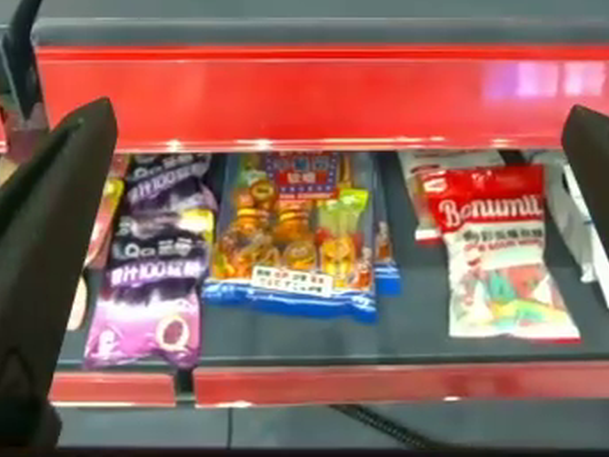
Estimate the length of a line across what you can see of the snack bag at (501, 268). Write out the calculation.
Actual span ≈ 16.8 cm
Opposite edges: (483, 169), (514, 336)
Apparent span = √((514 − 483)² + (336 − 169)²) = 170 px
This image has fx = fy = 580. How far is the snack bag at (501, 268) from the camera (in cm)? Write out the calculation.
Depth = focal length × actual span / apparent span = 580 × 16.8 / 170 = 57.3 cm
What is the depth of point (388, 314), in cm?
53.6
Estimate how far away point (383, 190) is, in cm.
61.4
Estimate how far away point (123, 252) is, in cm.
56.4
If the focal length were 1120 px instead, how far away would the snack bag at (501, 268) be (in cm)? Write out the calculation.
Depth = focal length × actual span / apparent span = 1120 × 16.8 / 170 = 110.7 cm
